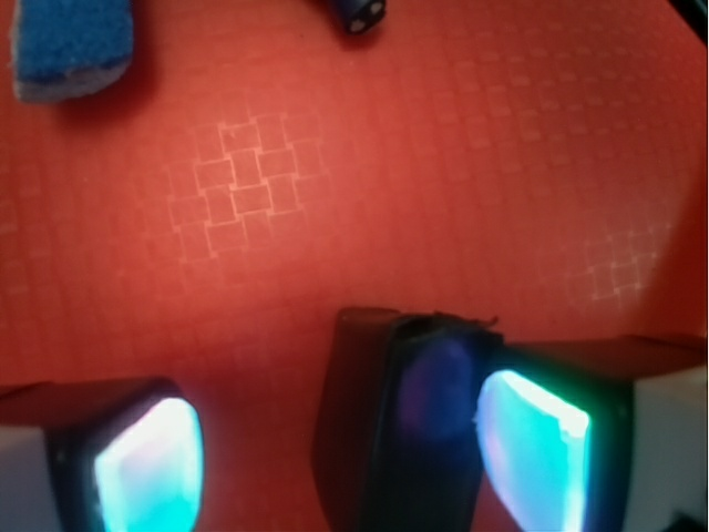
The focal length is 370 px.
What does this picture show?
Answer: It shows a close view of a red textured surface with a few objects on it and dark, glowing gripper parts along the bottom edge.
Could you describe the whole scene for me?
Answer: A red, textured surface fills most of the view, with a blue and whitish block and the end of a dark cylindrical object near the top. Along the bottom are dark gripper parts with two bright cyan glowing areas, and a dark upright object stands between them, close to the right one.
How do the spot at pixel [582, 137] and the spot at pixel [126, 41] compare, which is closer to the camera?
Answer: spot at pixel [126, 41]
Is the separation between the sponge at [71, 44] and the camera under 7 in? Write 1 for yes and 0 for no.
Answer: 1
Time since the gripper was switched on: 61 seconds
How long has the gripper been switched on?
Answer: 61 seconds
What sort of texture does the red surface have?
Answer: It has a woven-looking pattern of small interlocking rectangles.
